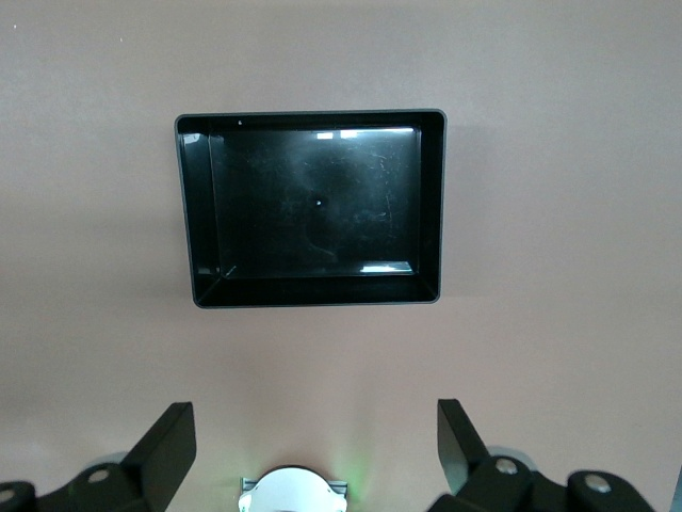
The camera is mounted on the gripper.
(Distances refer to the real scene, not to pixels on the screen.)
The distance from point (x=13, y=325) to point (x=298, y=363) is 45.8 centimeters.
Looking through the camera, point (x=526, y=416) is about 68.9 centimeters away.
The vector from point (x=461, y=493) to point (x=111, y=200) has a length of 64.6 centimeters.
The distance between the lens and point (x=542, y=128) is 58.0 centimeters.
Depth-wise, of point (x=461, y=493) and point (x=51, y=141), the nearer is point (x=461, y=493).
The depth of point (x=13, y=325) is 64.9 centimeters.
